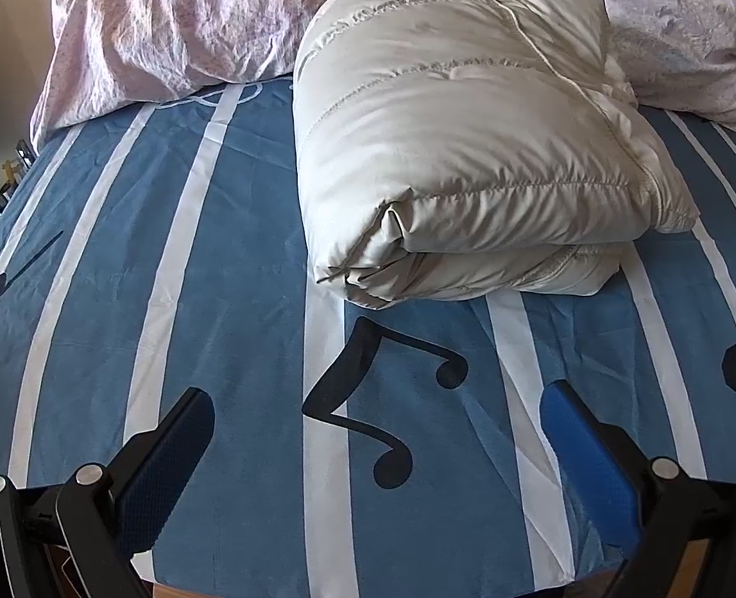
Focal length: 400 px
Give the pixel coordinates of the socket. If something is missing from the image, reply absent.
absent

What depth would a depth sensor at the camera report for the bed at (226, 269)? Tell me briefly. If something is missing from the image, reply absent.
0.295 m or so.

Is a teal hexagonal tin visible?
No.

